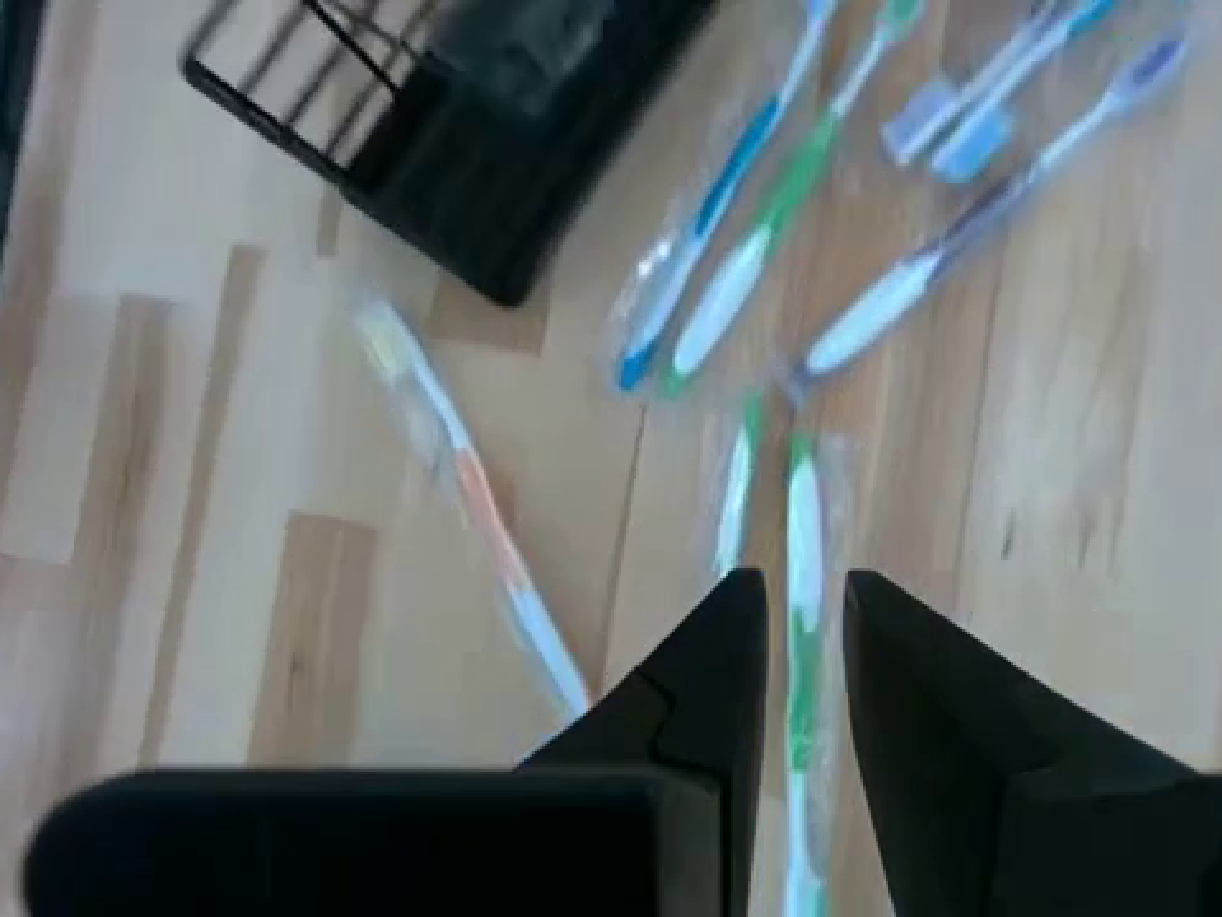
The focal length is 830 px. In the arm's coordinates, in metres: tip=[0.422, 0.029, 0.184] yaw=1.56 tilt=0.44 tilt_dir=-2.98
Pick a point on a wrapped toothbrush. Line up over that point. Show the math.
Wrapped toothbrush: at (803, 587)
Going straight down, the gripper lands at: (799, 552)
Error right in the picture ≈ 0.001 m
Error up in the picture ≈ -0.012 m
Picture right, in the arm's axes = (cos(yaw), sin(yaw)) = (cos(1.56), sin(1.56)) = (0.011, 1.000)
Picture up, in the arm's axes = (-sin(yaw), cos(yaw)) = (-1.000, 0.011)
Move = error right * picture right + error up * picture up = 0.001 * (0.011, 1.000) + (-0.012) * (-1.000, 0.011) = (0.012, 0.001) m
Target = tip + move = (0.422, 0.029) + (0.012, 0.001) = (0.434, 0.030) m
Length of the move = sqrt(0.012^2 + 0.001^2) = 0.012 m
Lined up to begin with (within 0.02 m)? 0.012 < 0.02, so yes
